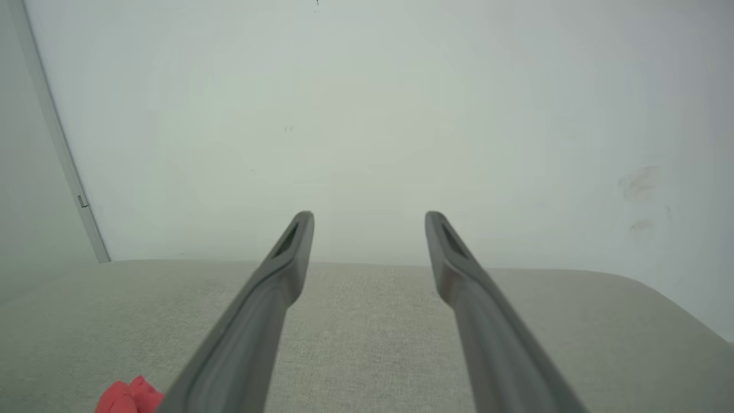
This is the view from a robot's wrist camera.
What's the distance to the surface at [243, 104] from the camera position?
646 millimeters
What's the distance to the surface at [168, 311] from the camera position?
400 millimeters
What's the distance to the surface at [131, 301] from the camera position?
434 millimeters
What's the distance to the surface at [88, 81] from the camera position?
698 millimeters
What's the distance to the surface at [623, 147] from the camera position?
537 millimeters
What's the distance to the surface at [515, 373] from the camera position?
56 millimeters
Quick check: how far is the surface at [168, 311] from the surface at [315, 298]?
212 millimeters
